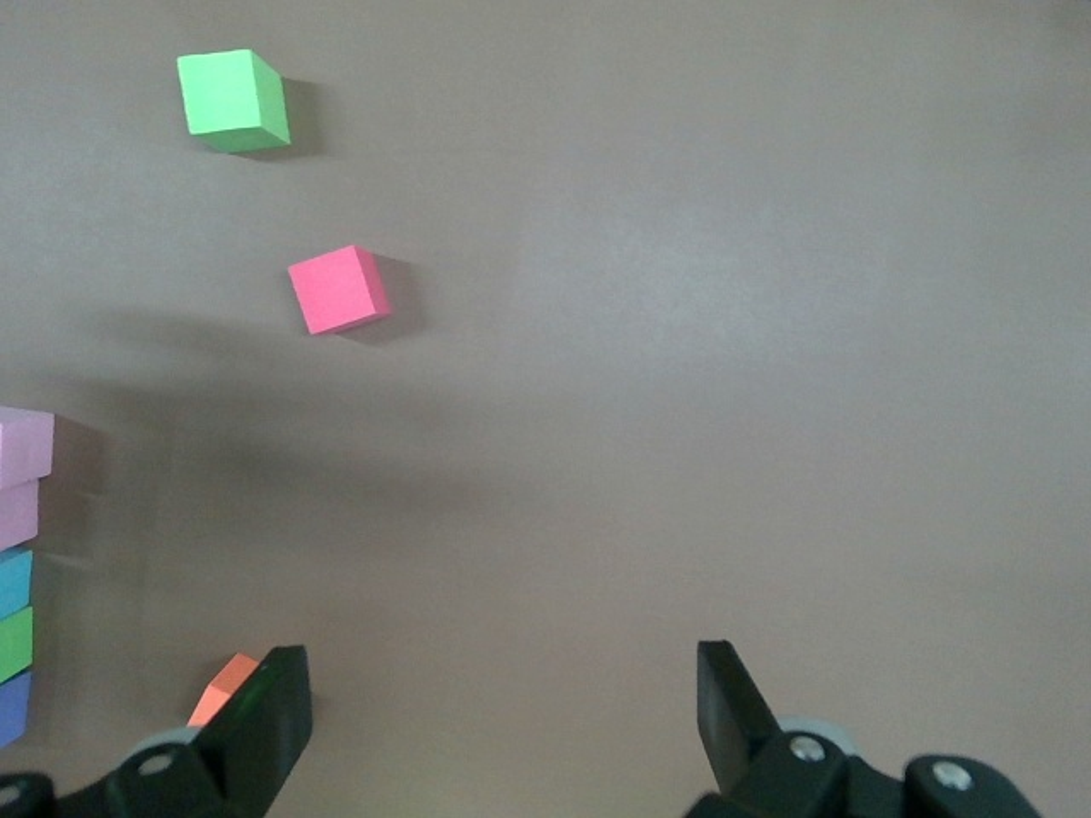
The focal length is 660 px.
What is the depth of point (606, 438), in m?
0.630
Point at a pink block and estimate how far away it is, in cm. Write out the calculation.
Position in the image: (338, 285)
Endpoints: (328, 255), (352, 326)
Apparent span = sqrt((352 - 328)^2 + (326 - 255)^2) = 75 px
Actual span ≈ 6.2 cm
Depth = focal length * actual span / apparent span = 660 * 6.2 / 75 = 54.6 cm
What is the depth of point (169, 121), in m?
0.597
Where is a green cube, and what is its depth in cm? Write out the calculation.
Position in the image: (232, 94)
Endpoints: (185, 108), (283, 93)
Apparent span = sqrt((283 - 185)^2 + (108 - 93)^2) = 99 px
Actual span ≈ 8.2 cm
Depth = focal length * actual span / apparent span = 660 * 8.2 / 99 = 54.7 cm
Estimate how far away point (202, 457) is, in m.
0.636
